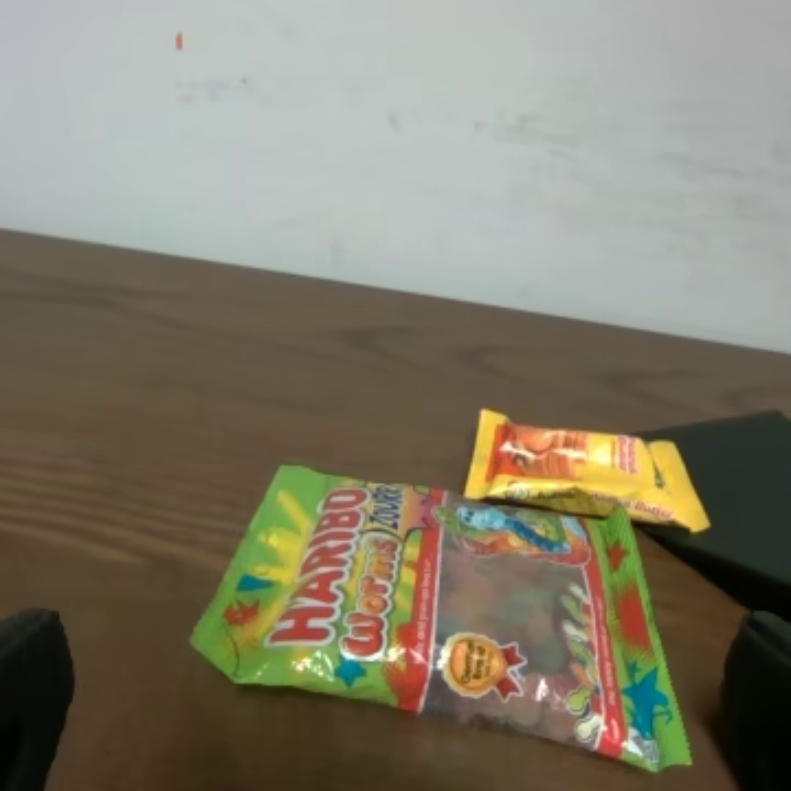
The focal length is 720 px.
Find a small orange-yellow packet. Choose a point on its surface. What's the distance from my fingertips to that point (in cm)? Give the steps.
Where the fingertips would meet: pixel (385, 649), depth ≈ 9.5 cm
Small orange-yellow packet: pixel (585, 473), depth ≈ 37.7 cm
Forward = object depth - fingertip depth = 37.7 - 9.5 = 28.2 cm
Right of the fingertips ≈ 10.3 cm
Down from the fingertips ≈ 0.7 cm
Total distance = sqrt(forward^2 + right^2 + down^2) = sqrt(28.2^2 + 10.3^2 + 0.7^2) = 30.0 cm
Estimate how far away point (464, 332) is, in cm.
56.1
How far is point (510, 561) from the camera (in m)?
0.322
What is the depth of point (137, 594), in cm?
30.4
